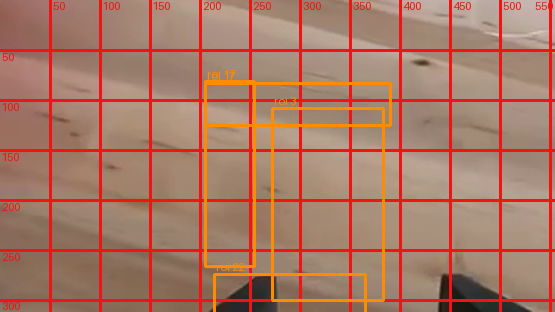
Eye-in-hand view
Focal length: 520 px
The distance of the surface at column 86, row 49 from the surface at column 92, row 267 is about 3 inches.
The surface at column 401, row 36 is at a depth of 8 inches.
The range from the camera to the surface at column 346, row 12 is 8 inches.
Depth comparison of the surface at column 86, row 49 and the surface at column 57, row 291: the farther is the surface at column 86, row 49.
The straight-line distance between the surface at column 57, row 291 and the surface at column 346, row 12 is 6 inches.
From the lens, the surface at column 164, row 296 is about 7 inches away.
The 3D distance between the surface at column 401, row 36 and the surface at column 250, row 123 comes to 3 inches.
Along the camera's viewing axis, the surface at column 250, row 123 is 8 inches out.
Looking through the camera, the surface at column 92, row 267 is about 7 inches away.
